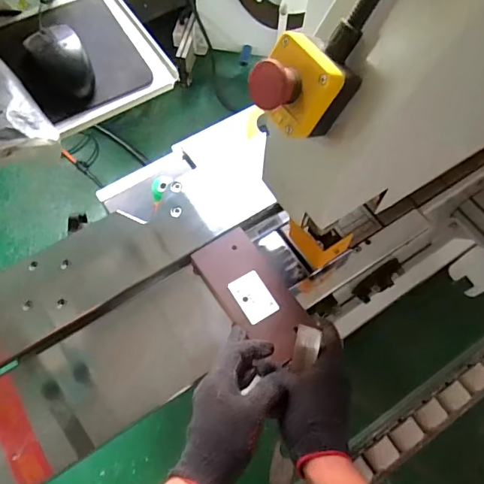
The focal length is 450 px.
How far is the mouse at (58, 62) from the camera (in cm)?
53.7
